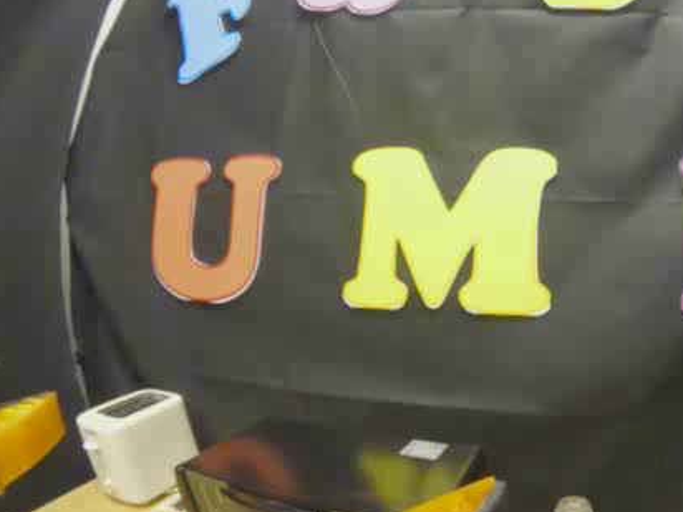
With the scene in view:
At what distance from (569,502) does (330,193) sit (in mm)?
688

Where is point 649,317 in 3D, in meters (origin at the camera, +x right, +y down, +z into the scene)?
(0.461, 0.108, 0.704)

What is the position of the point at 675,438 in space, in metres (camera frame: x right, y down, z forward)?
(0.501, 0.338, 0.674)

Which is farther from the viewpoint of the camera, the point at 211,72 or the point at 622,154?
the point at 211,72

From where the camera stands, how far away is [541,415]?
0.778 metres

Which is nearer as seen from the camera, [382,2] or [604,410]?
[604,410]

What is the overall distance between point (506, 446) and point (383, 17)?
91.1cm

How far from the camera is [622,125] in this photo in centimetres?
75.0

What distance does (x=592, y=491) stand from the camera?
73.5cm

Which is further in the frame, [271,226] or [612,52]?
[271,226]

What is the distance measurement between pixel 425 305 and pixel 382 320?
8.4cm

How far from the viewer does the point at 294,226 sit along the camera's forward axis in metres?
0.958

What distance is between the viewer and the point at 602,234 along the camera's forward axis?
75.1cm

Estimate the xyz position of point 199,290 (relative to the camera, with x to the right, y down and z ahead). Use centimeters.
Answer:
(-29.3, 6.8, 103.9)

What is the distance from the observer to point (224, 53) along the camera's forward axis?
3.370ft

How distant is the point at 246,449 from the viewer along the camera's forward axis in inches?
26.41

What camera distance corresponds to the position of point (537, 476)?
778 mm

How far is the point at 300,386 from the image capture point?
95.2 cm

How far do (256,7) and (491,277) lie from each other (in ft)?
2.632

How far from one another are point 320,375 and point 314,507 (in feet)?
1.422

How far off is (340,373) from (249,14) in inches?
32.28
